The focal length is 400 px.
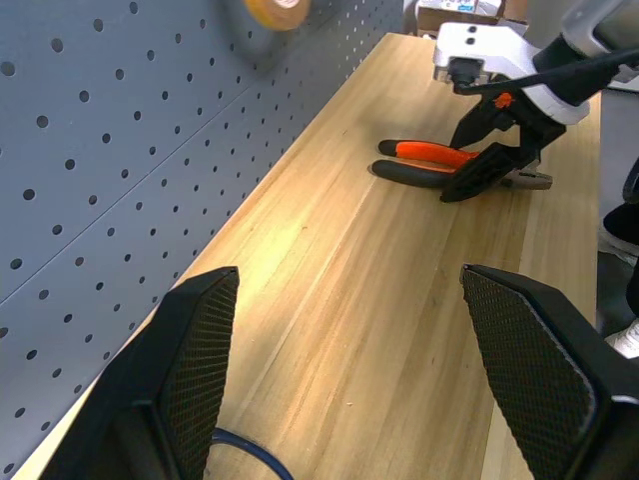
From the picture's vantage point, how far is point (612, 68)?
237 mm

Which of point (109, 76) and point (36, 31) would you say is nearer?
point (36, 31)

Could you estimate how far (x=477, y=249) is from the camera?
1.029ft

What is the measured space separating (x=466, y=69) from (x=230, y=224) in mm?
214

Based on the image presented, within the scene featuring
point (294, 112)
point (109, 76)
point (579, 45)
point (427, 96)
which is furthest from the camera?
point (427, 96)

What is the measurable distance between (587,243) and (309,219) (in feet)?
0.75

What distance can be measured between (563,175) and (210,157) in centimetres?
32.2

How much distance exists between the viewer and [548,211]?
0.34 meters

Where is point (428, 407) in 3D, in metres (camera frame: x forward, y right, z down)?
(0.237, 0.066, 0.100)

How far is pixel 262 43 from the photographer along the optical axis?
299 mm

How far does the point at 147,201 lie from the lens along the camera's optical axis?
24.5cm

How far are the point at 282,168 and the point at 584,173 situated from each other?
28.8 centimetres

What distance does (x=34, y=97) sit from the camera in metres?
0.17

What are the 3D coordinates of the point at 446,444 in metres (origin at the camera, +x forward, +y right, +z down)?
(0.224, 0.073, 0.116)

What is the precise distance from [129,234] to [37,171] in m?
0.07

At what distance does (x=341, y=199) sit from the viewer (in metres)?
0.35

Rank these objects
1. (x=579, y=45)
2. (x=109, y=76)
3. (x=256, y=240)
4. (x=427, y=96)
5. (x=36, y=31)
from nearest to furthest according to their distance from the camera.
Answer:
(x=36, y=31) < (x=109, y=76) < (x=579, y=45) < (x=256, y=240) < (x=427, y=96)

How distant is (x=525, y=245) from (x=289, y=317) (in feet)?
0.65

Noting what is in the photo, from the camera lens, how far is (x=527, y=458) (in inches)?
2.92

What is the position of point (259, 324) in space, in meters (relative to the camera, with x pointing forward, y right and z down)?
(0.273, -0.042, 0.057)

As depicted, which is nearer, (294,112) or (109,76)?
(109,76)

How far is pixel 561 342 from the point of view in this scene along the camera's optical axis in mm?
66

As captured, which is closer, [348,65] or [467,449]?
[467,449]
